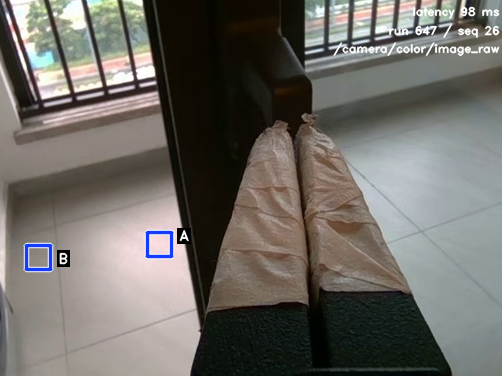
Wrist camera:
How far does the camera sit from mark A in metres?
~1.74 m.
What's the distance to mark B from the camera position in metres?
~1.70 m.
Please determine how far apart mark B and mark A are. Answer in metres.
~0.43 m.
